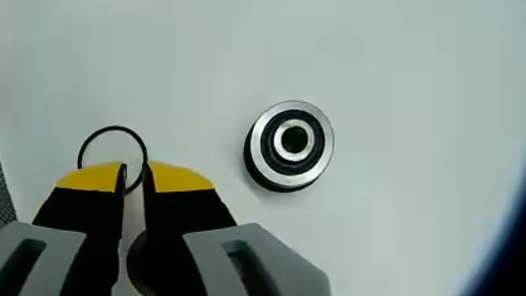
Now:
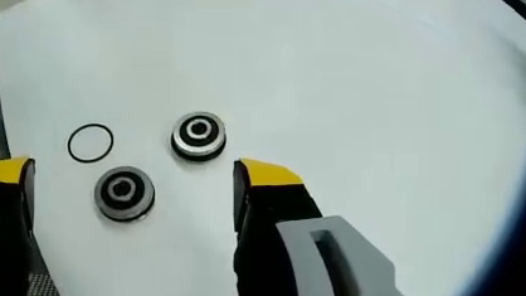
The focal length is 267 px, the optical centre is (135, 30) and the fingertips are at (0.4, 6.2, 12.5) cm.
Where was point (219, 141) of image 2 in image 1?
[325, 159]
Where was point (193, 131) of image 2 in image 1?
[284, 146]
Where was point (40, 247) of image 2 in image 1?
out of view
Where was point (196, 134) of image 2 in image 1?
[291, 152]
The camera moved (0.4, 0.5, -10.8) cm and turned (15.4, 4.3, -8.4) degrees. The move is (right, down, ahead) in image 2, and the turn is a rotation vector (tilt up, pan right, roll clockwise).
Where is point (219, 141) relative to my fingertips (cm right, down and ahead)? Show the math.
Match in image 1: (325, 159)
Lens distortion: too large to triangulate
Depth ≈ 17.6 cm
Right of the camera ≈ 6.1 cm
Down from the camera ≈ 8.1 cm
From the fingertips = (right, down, depth) - fingertips = (6.1, 8.1, 17.6) - (0.4, 6.2, 12.5) = (5.7, 1.9, 5.1) cm
Between the fingers? no
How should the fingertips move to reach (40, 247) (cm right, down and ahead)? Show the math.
Match in image 1: out of view, so can't triangulate
Depth ≈ 13.9 cm
Right of the camera ≈ -7.0 cm
Down from the camera ≈ 16.0 cm
From the fingertips = (right, down, depth) - fingertips = (-7.0, 16.0, 13.9) - (0.4, 6.2, 12.5) = (-7.4, 9.8, 1.4) cm
Between the fingers? no
